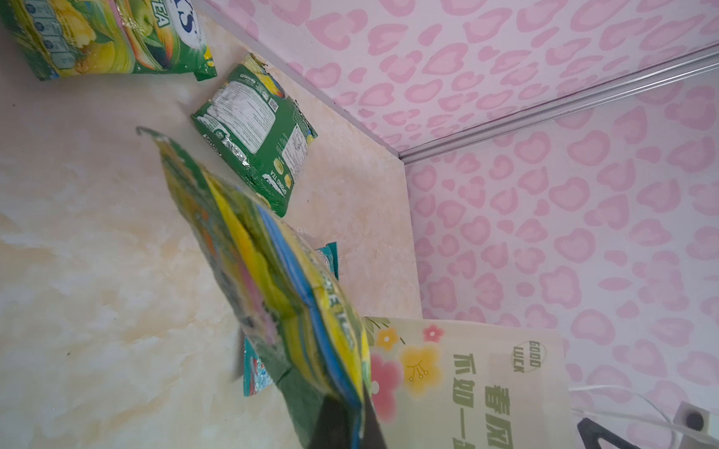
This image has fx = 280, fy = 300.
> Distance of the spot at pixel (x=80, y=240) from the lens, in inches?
7in
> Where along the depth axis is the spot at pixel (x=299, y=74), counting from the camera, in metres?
0.46m
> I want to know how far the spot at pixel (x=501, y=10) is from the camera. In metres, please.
0.42m
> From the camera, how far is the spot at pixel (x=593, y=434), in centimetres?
31cm
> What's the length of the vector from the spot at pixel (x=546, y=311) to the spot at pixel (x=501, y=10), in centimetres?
59cm
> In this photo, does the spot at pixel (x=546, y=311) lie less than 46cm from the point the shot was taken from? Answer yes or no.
no
